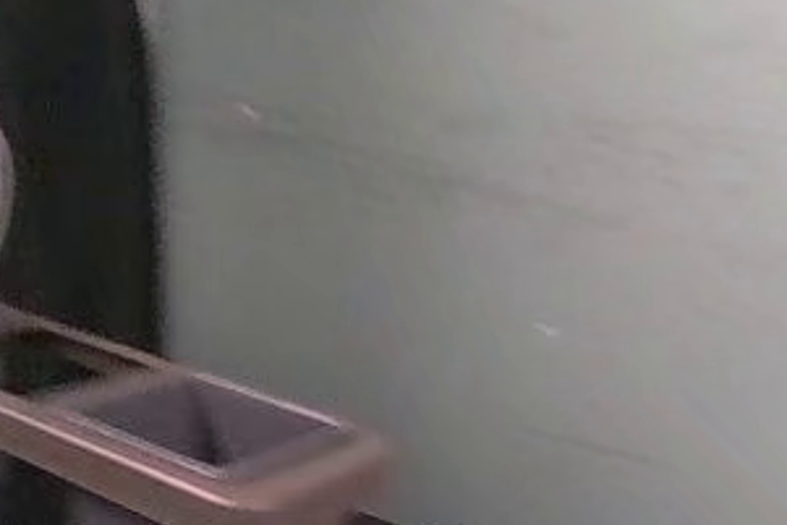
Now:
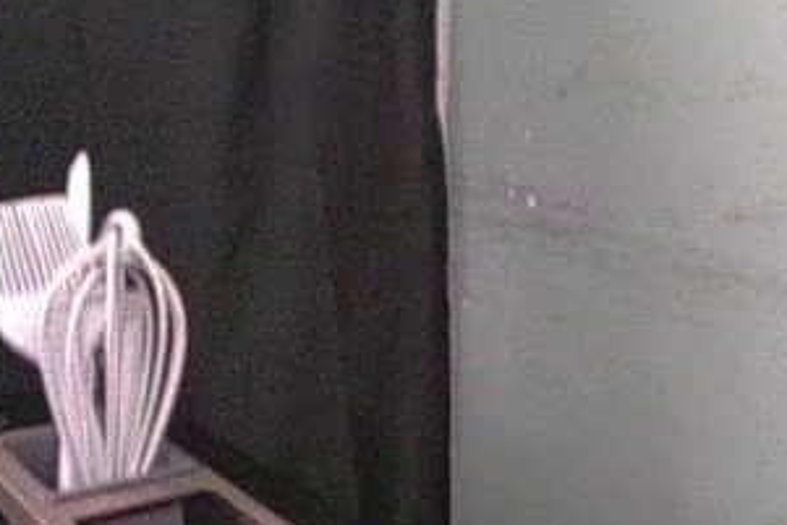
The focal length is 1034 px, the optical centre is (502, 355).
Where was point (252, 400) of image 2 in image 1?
out of view
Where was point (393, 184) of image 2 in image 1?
[97, 89]
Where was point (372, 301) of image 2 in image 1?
[76, 213]
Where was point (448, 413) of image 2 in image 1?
[160, 330]
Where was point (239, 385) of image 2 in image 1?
out of view
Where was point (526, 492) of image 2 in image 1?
hidden
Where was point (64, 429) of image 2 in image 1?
out of view
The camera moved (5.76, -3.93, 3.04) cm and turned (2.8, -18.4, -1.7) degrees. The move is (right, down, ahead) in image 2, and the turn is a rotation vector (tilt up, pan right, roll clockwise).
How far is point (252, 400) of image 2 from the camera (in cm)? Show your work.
Match in image 1: out of view, so can't triangulate
Depth ≈ 103.9 cm
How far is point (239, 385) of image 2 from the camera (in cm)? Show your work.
Match in image 1: out of view, so can't triangulate
Depth ≈ 102.6 cm
